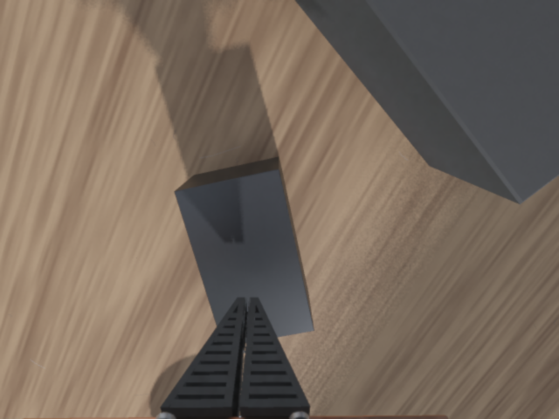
> How much is the distance from the block at pixel column 247, row 242 to the surface at column 173, row 200? A rough figure will do. Write numbers in words.
fifty-seven millimetres
> From the camera's point of view, which is nearer: the surface at column 521, row 174 or the block at pixel column 247, row 242?
the surface at column 521, row 174
> closer to camera: the surface at column 265, row 194 or the surface at column 173, row 200?
the surface at column 265, row 194
> In this image, is the surface at column 30, row 353 over 100 millimetres away from the camera?
yes
